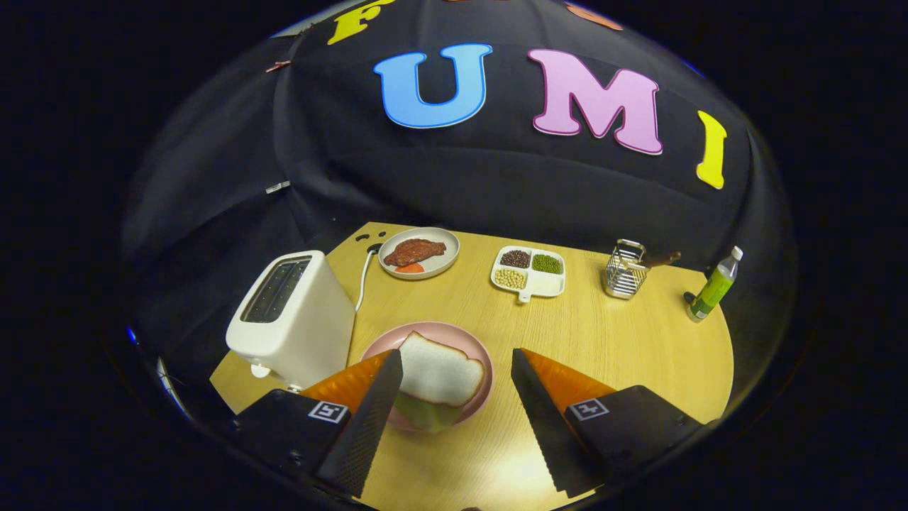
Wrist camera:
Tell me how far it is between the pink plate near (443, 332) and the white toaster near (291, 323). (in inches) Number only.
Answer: 9.2
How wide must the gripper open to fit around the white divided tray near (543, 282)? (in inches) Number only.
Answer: 6.2
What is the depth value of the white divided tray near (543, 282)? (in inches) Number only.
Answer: 17.6
